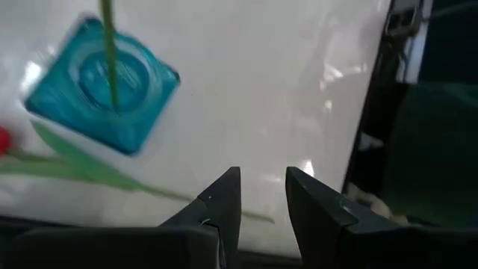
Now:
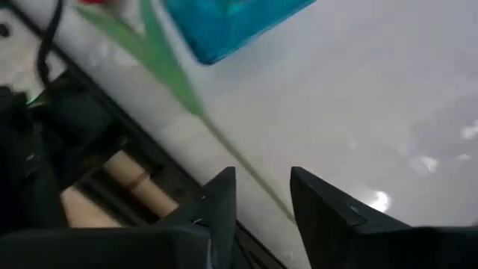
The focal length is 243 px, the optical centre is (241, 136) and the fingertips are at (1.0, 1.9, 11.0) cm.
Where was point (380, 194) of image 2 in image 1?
[308, 162]
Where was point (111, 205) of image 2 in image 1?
out of view
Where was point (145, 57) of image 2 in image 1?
[68, 172]
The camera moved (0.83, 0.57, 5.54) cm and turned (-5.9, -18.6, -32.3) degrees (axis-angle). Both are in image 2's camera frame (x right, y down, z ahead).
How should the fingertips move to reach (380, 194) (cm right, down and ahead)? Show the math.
Match in image 1: (308, 162)
Lens distortion: small
Without the rotation = (308, 162) rotated by (5.9, 18.6, 32.3) degrees = (376, 199)
Shift in y = 199 - 194 = 5 px, too small to triangulate
Estimated depth: about 26.1 cm
Right of the camera: about 15.1 cm
Down from the camera: about 6.3 cm
From the fingertips = (right, down, depth) - fingertips = (15.1, 6.3, 26.1) - (1.0, 1.9, 11.0) = (14.1, 4.4, 15.1) cm
Would the fingertips close on that exact spot? no
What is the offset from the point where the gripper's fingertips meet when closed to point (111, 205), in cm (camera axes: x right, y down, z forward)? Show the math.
Match in image 1: out of view, so can't triangulate
Estimated depth: about 20.5 cm
Right of the camera = (x - centre x) * depth / focal length = (111 - 241) * 20.5 / 243 = -11.0 cm
Down from the camera = (y - centre y) * depth / focal length = (205 - 136) * 20.5 / 243 = 5.8 cm
From the fingertips = (right, down, depth) - fingertips = (-11.0, 5.8, 20.5) - (1.0, 1.9, 11.0) = (-12.0, 3.9, 9.5) cm
Would the fingertips close on that exact spot? no
